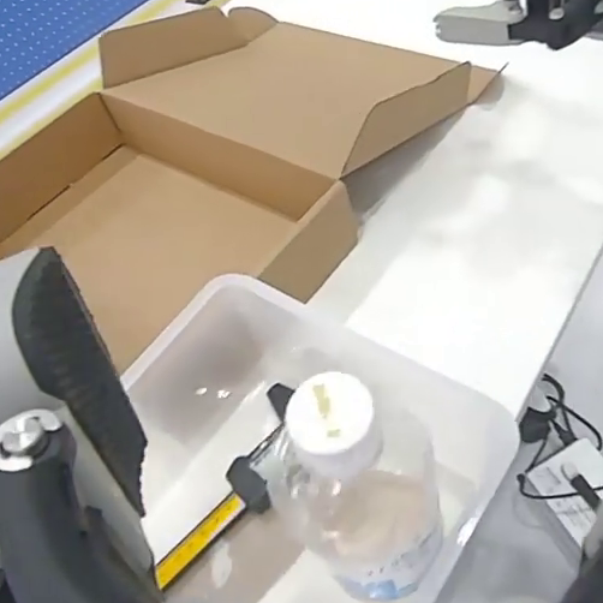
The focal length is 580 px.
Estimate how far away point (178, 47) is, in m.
0.635
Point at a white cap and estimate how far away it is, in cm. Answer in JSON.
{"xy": [329, 415], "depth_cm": 18.6}
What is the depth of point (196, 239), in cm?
51.2
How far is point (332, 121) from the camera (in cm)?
52.1
